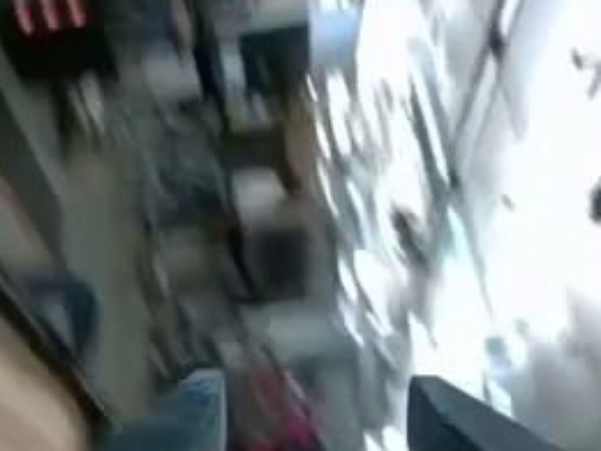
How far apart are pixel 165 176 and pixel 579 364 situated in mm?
2191

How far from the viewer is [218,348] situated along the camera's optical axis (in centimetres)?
409.5

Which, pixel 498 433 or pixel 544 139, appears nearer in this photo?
pixel 498 433

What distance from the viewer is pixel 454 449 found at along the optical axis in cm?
8.7

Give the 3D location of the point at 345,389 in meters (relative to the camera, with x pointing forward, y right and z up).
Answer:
(3.880, 0.231, -0.859)

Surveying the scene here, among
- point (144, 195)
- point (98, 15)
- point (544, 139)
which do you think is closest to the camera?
point (544, 139)

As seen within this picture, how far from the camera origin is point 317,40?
365.4cm

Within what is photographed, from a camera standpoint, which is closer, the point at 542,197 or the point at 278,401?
the point at 542,197

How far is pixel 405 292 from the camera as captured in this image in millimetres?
3783

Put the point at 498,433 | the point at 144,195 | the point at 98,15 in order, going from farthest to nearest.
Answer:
the point at 144,195, the point at 98,15, the point at 498,433

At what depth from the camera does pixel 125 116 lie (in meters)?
3.668

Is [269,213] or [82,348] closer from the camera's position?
[82,348]

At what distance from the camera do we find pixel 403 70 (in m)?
3.589

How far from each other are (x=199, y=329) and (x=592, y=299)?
7.266 feet

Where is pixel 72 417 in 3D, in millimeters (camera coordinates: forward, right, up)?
(736, -232, -195)

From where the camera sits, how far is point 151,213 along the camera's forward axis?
12.876 feet

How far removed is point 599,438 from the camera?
254.4 cm

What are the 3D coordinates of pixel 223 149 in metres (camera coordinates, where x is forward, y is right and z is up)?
(3.834, -0.399, 0.382)

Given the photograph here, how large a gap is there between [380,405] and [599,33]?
83.50 inches

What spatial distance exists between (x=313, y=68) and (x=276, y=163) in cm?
50.4

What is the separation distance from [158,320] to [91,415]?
3.366m

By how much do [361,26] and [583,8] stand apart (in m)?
1.311

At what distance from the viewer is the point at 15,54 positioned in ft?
9.661
